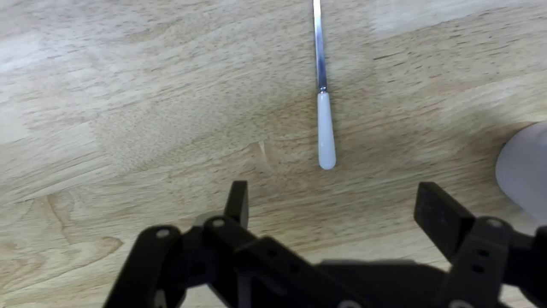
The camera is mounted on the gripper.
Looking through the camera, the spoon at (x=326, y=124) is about 23.9 centimeters away.
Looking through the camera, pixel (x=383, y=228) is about 27.4 centimeters away.
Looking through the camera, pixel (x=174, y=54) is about 23.5 centimeters away.
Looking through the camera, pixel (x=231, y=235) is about 10.8 centimeters away.
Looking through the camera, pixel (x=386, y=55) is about 23.1 centimeters away.
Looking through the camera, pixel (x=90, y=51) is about 23.6 centimeters away.
